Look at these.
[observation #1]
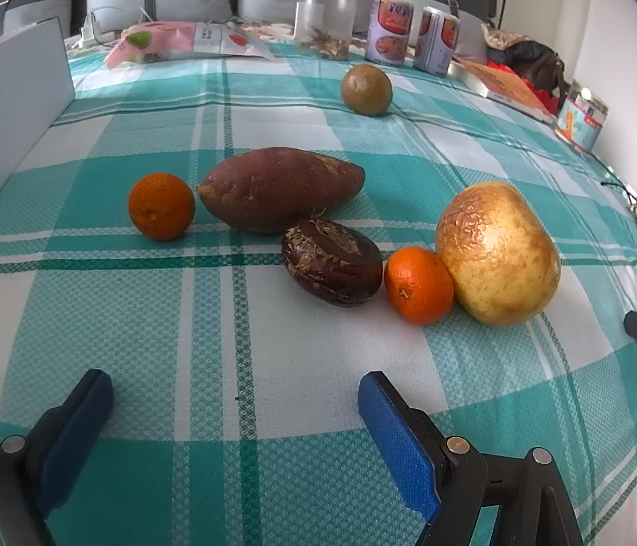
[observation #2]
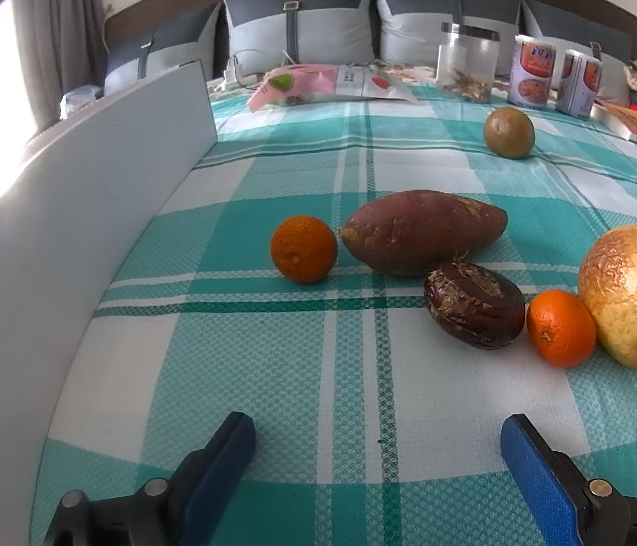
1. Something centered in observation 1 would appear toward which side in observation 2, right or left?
Right
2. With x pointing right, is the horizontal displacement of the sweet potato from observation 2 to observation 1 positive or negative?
Negative
